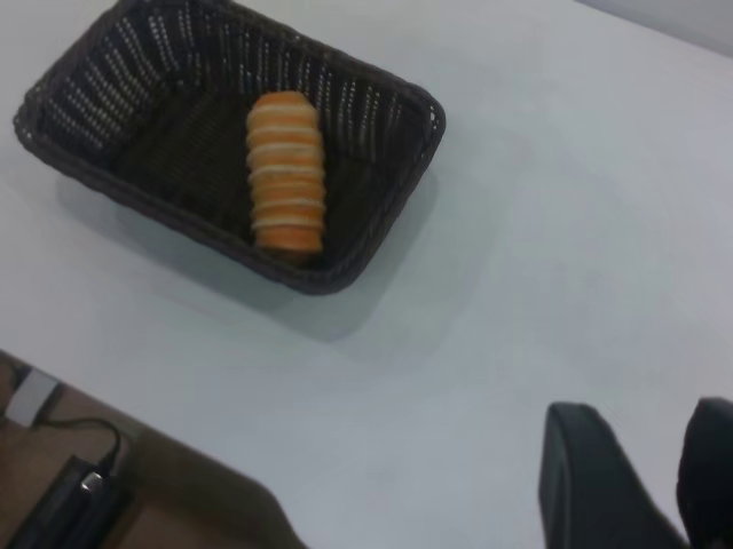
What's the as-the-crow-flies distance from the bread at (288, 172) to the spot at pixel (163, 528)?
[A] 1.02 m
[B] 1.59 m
[A] 1.02 m
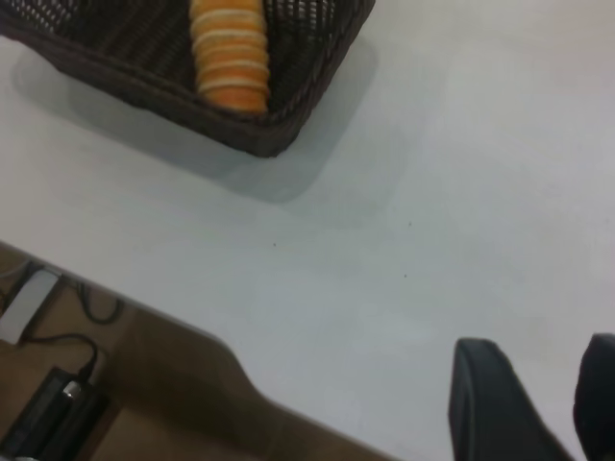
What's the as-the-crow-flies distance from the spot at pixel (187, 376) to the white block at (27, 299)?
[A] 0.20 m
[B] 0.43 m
[B] 0.43 m
